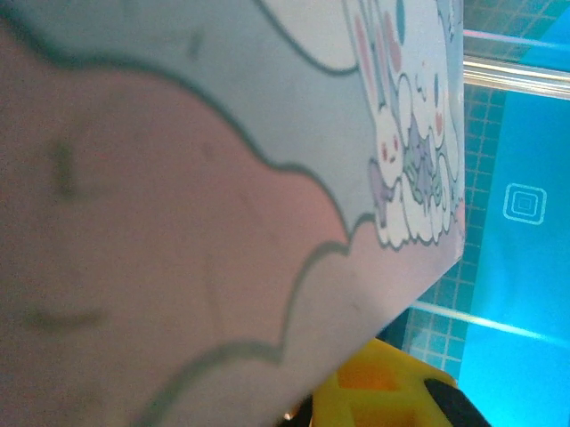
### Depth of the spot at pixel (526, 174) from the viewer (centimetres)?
68.5 centimetres

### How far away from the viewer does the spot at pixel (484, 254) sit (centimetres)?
66.8 centimetres

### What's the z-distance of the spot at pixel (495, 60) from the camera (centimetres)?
69.1 centimetres

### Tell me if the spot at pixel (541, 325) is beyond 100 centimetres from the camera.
no

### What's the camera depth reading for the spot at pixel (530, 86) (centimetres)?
69.6 centimetres

